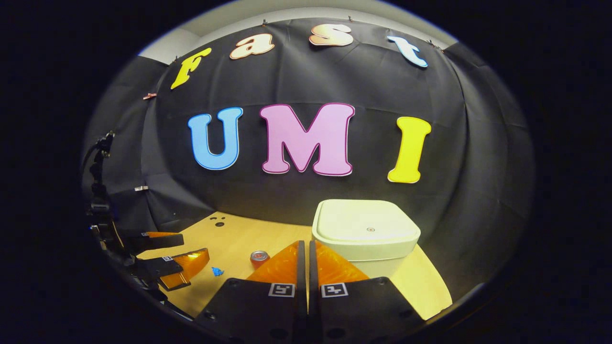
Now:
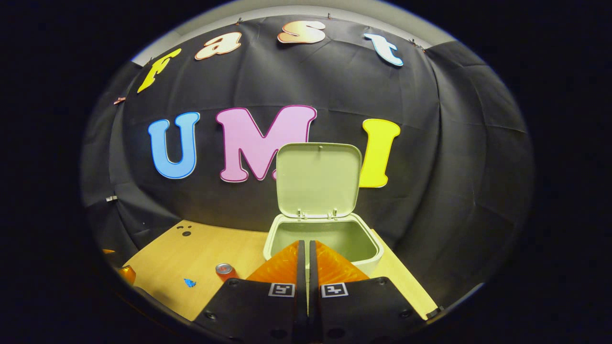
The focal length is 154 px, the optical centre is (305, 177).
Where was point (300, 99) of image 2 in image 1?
[338, 97]
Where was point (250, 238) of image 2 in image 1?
[286, 229]
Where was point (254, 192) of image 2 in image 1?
[294, 183]
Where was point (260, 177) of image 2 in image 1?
[301, 168]
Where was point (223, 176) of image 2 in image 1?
[265, 167]
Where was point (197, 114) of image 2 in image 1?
[240, 110]
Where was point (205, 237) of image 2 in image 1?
[239, 228]
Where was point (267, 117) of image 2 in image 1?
[309, 113]
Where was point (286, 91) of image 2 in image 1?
[325, 90]
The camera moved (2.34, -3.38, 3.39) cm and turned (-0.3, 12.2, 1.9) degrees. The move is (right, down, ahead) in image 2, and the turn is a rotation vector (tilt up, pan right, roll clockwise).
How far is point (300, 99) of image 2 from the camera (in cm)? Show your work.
Match in image 1: (338, 97)
Lens distortion: too large to triangulate
Estimated depth ~ 43.7 cm
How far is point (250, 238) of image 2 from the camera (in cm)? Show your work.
Match in image 1: (286, 229)
Lens distortion: too large to triangulate
Estimated depth ~ 63.9 cm
